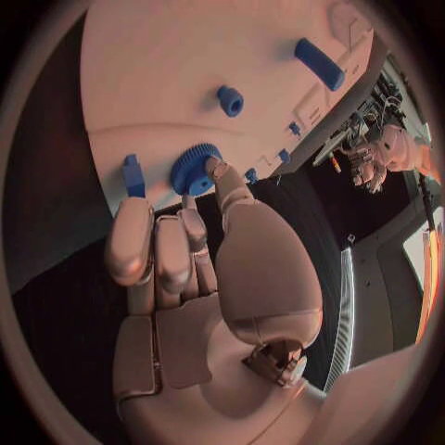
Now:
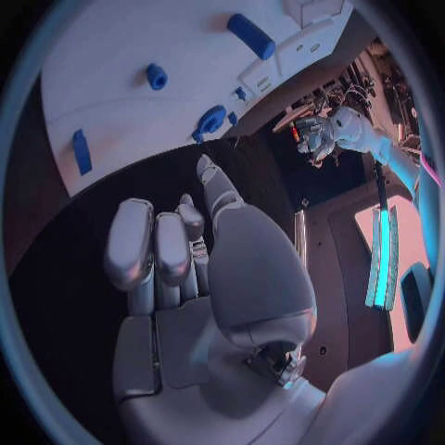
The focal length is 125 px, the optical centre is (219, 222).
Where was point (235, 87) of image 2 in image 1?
[289, 122]
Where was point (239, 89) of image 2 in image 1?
[293, 123]
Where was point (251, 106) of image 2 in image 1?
[301, 140]
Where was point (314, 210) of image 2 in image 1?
[361, 246]
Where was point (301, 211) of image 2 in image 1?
[348, 249]
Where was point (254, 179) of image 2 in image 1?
[299, 217]
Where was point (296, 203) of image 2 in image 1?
[341, 240]
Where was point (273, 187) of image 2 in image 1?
[318, 225]
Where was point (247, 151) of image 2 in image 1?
[290, 189]
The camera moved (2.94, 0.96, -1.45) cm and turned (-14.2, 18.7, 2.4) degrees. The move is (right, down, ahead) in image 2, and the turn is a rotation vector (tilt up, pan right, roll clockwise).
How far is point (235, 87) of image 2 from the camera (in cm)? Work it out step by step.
In image 1: (289, 122)
Lens distortion: too large to triangulate
Depth: about 15.8 cm
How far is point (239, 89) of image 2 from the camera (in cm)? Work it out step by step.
In image 1: (293, 123)
Lens distortion: too large to triangulate
Depth: about 16.6 cm
